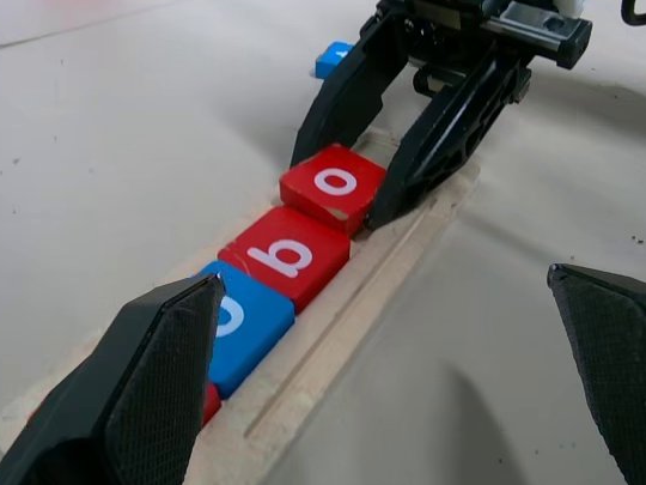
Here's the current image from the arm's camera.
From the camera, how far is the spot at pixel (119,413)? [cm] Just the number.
5.9

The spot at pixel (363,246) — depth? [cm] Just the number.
16.1

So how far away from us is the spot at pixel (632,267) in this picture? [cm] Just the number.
16.5

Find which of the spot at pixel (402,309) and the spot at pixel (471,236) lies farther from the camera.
spot at pixel (471,236)

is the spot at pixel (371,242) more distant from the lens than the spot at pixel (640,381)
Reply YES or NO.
YES

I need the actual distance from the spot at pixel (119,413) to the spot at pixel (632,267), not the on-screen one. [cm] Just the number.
17.5

